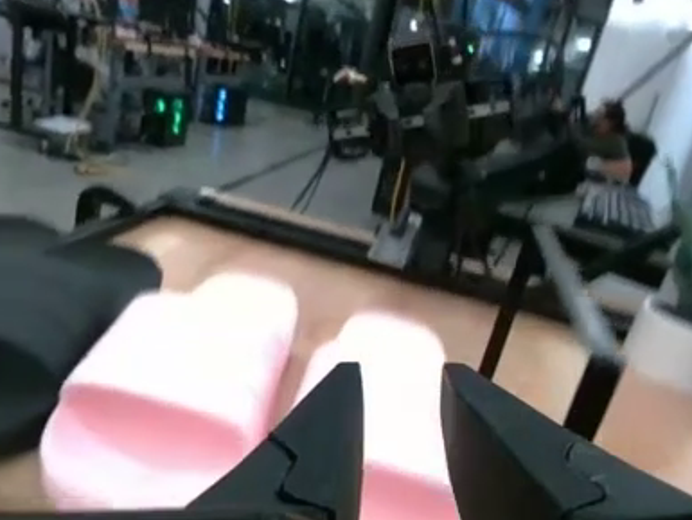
### Which is farther from the spot the photo was taken from, the spot at pixel (324,33) or the spot at pixel (653,495)?
The spot at pixel (324,33).

### Looking at this photo, what's the depth of the spot at pixel (141,85)?
368.2 cm.

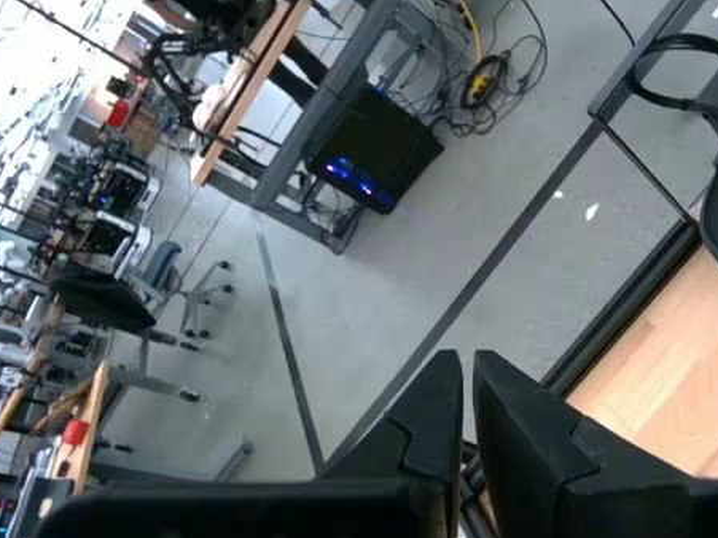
### Which is farther from the spot the photo was taken from, the spot at pixel (226,159) or the spot at pixel (74,358)?
The spot at pixel (74,358).

### Looking at this photo, what's the depth of the spot at pixel (374,134)?
243.0 cm.

